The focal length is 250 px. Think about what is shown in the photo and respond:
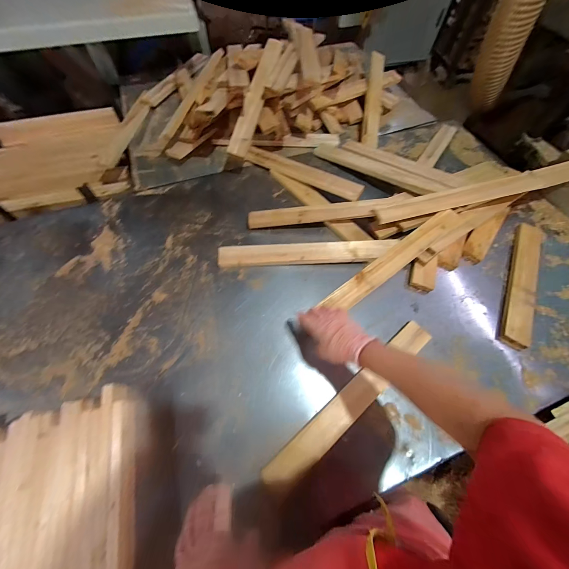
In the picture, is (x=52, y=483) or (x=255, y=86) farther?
(x=255, y=86)

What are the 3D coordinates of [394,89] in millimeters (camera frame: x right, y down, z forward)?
(532, -938, 1196)

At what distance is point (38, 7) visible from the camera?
1.23 meters

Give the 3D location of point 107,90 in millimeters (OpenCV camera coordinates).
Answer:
(-1250, -1373, 1755)

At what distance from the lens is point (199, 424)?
546 millimetres

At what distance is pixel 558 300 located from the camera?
2.393 ft

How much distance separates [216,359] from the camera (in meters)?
0.60

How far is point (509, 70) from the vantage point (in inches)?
37.39

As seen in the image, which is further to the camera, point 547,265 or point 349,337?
point 547,265

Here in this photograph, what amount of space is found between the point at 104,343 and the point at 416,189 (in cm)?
100.1

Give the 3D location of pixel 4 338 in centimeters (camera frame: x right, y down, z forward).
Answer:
(-71.3, 13.6, 63.1)

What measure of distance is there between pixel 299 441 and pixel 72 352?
58.1 centimetres

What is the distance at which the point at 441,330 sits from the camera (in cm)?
66.2

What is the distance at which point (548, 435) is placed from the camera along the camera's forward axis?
24.1 centimetres

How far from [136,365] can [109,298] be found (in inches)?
8.18

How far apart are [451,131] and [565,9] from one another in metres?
0.40

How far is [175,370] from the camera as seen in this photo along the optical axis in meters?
0.59

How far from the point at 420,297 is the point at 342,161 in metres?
0.56

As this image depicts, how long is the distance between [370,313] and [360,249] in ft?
0.63

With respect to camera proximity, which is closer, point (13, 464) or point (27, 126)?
point (13, 464)

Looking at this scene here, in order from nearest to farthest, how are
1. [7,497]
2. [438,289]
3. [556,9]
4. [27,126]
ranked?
[7,497], [438,289], [556,9], [27,126]

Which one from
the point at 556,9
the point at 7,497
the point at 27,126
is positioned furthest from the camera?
the point at 27,126

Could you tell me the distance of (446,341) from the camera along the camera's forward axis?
0.65 metres
